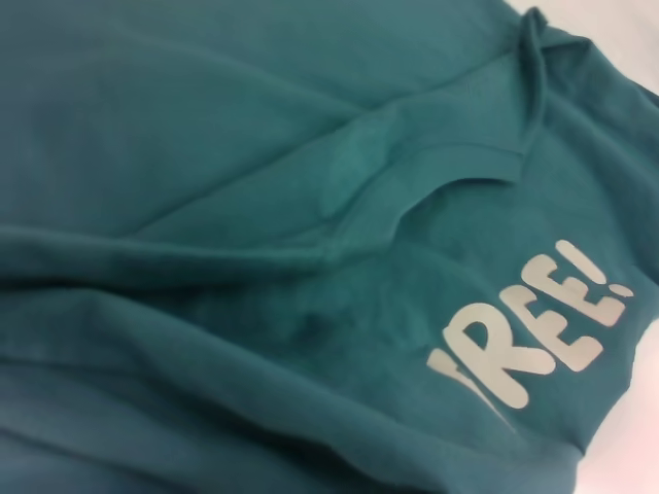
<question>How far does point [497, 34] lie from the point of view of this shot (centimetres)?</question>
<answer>About 47.5 centimetres</answer>
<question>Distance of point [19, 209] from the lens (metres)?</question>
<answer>About 0.247 metres</answer>
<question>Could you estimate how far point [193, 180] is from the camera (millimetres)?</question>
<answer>About 282 millimetres</answer>
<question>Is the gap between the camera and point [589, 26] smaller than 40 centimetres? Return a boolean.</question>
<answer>False</answer>
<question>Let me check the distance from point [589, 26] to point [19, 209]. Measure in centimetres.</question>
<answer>About 52.0 centimetres</answer>
